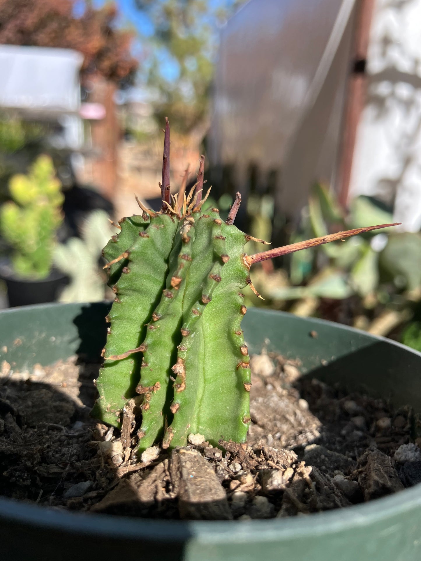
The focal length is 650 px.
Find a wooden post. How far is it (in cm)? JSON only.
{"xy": [105, 137], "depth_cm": 240.6}
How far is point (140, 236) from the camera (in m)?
0.657
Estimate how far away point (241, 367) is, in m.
0.650
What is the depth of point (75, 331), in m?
0.788
